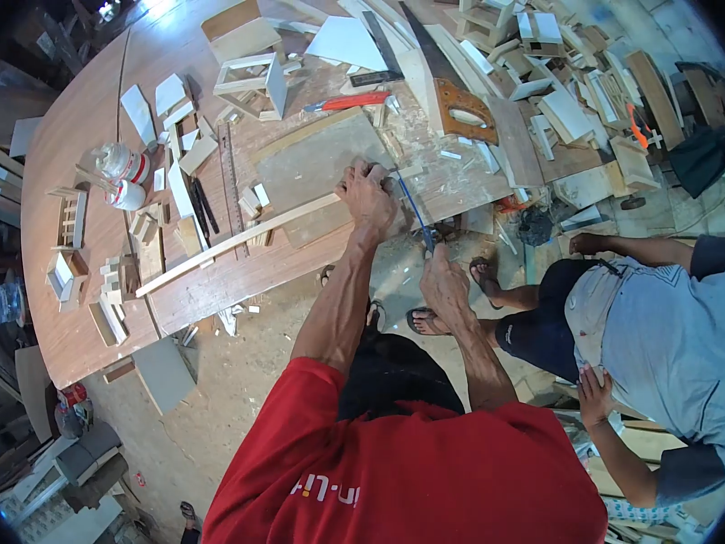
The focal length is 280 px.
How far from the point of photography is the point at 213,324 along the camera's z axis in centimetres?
125.1

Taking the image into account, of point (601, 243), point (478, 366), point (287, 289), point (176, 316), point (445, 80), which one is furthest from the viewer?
point (287, 289)

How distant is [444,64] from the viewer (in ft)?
1.516

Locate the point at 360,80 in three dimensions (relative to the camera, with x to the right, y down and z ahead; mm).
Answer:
(-3, -405, 489)

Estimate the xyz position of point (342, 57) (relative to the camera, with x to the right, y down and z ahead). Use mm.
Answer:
(-45, -480, 488)

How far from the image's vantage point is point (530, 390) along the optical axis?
4.624 ft

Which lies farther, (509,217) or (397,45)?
(509,217)

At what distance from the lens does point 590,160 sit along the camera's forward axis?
0.539m

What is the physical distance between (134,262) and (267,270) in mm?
354

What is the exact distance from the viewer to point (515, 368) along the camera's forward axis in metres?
1.368

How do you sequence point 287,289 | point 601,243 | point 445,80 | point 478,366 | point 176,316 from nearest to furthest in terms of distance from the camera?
point 478,366 → point 445,80 → point 176,316 → point 601,243 → point 287,289

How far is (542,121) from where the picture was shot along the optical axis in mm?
486

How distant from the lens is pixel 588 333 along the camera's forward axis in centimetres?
46.1

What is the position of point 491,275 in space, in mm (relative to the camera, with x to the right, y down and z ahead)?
(663, 14, 1330)

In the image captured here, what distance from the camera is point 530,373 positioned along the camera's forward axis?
136.7 cm

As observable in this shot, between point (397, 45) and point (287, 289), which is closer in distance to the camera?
point (397, 45)

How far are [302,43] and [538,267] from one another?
1.468 m

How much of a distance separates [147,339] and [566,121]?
3.604 feet

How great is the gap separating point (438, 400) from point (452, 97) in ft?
1.864

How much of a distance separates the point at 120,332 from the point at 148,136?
1.602 ft

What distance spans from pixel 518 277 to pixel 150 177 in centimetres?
161.6

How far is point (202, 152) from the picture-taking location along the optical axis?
0.480 meters

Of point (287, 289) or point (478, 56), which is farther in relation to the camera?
point (287, 289)
